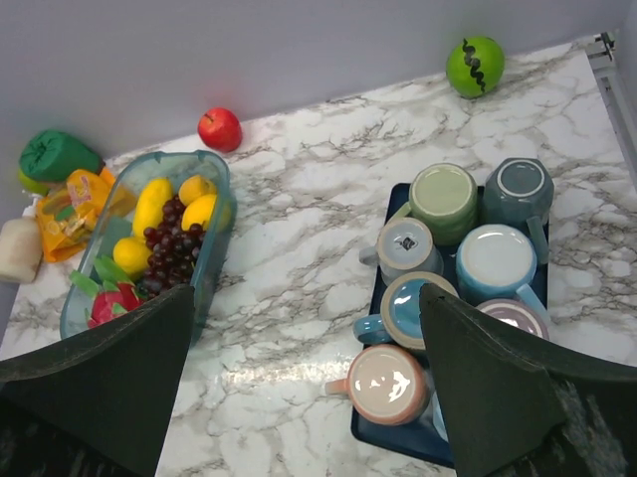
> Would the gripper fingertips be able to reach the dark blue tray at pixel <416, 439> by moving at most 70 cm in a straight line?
Yes.
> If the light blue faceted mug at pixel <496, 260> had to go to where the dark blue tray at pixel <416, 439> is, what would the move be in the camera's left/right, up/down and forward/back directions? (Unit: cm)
left: 7.8, down: 21.8, forward: 3.8
